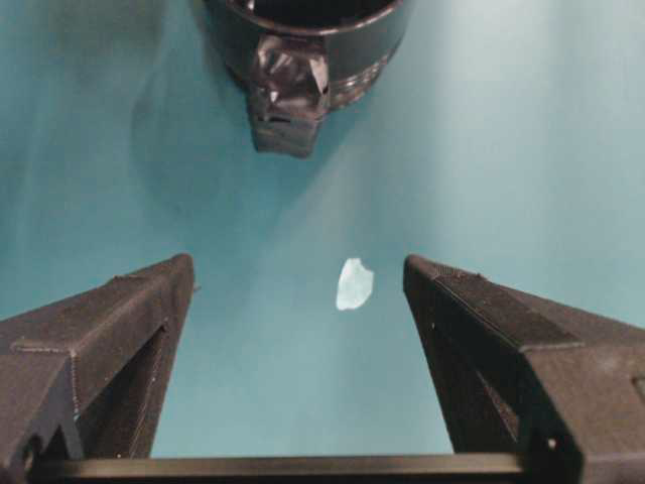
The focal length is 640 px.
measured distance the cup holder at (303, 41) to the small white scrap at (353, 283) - 92 mm
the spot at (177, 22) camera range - 245 mm
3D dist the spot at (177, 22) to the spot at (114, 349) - 169 mm
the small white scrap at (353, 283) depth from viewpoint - 229 mm
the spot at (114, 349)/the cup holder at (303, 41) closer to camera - The spot at (114, 349)
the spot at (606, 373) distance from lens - 90 mm
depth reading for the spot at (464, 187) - 237 mm
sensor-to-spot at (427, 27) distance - 249 mm
